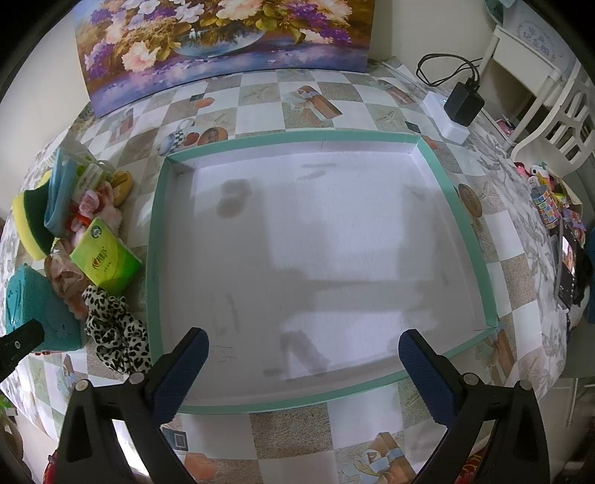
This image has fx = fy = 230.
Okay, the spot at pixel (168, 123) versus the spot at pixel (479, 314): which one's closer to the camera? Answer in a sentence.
Between the spot at pixel (168, 123) and the spot at pixel (479, 314), the one more in the foreground is the spot at pixel (479, 314).
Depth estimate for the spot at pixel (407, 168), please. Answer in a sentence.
The spot at pixel (407, 168) has a depth from the camera of 23.3 cm.
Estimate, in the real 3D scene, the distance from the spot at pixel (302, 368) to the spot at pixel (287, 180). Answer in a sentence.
The distance from the spot at pixel (302, 368) to the spot at pixel (287, 180) is 16.9 cm.
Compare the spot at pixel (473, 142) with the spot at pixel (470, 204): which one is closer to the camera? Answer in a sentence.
Between the spot at pixel (473, 142) and the spot at pixel (470, 204), the one more in the foreground is the spot at pixel (470, 204).
